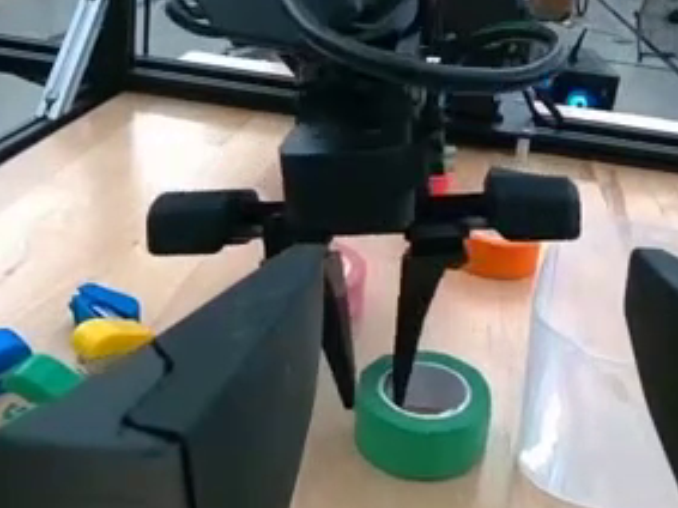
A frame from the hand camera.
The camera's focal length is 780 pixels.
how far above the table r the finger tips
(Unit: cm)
19.3 cm

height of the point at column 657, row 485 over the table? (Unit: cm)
0.0 cm

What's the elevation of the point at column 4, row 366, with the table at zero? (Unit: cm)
1.8 cm

